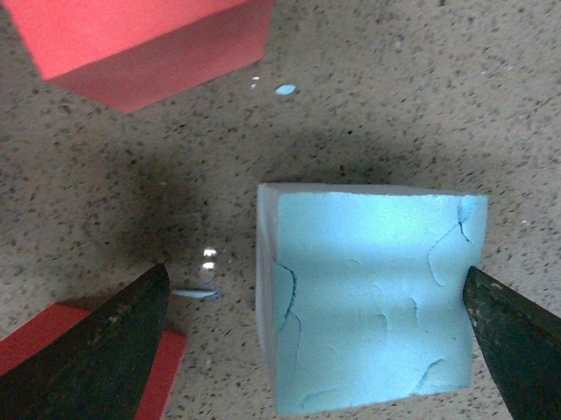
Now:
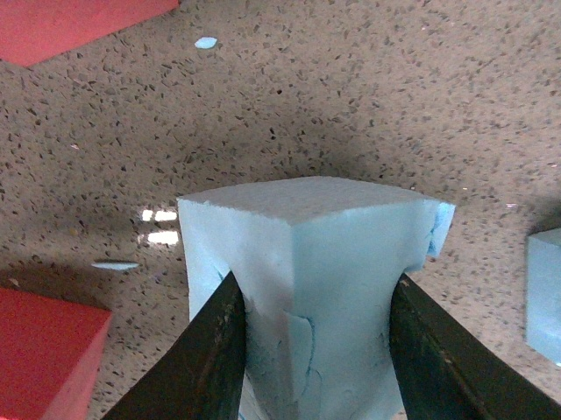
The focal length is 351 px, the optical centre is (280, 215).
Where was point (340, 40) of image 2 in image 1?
[406, 85]
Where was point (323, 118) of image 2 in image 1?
[390, 156]
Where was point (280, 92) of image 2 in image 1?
[350, 132]
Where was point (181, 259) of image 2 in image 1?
[254, 288]
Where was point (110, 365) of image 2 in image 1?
[182, 389]
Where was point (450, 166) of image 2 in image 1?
[510, 200]
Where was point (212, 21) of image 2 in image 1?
[291, 70]
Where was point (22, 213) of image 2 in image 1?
[113, 244]
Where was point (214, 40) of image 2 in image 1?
[292, 87]
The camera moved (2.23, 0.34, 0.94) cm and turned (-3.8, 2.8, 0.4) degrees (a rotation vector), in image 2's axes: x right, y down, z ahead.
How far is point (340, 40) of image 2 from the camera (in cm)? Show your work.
In image 1: (406, 85)
Lens distortion: small
Without the rotation = (406, 85) rotated by (3.8, -2.8, -0.4) degrees = (389, 59)
Shift in x = 389 − 340 = 49 px
Pixels from centre = 389 − 280 = 109 px
Depth = (focal length × move right − pixels from centre × move ahead) ÷ shift = (351 × 2.23 − 109 × 0.94) ÷ 49 = (782.73 − 102.46) ÷ 49 = 680.27 ÷ 49 = 13.9 cm
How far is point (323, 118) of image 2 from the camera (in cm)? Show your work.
In image 1: (390, 156)
Lens distortion: small
Without the rotation = (390, 156) rotated by (3.8, -2.8, -0.4) degrees = (372, 132)
Shift in x = 372 − 323 = 49 px
Pixels from centre = 372 − 280 = 92 px
Depth = (focal length × move right − pixels from centre × move ahead) ÷ shift = (351 × 2.23 − 92 × 0.94) ÷ 49 = (782.73 − 86.48) ÷ 49 = 696.25 ÷ 49 = 14.2 cm
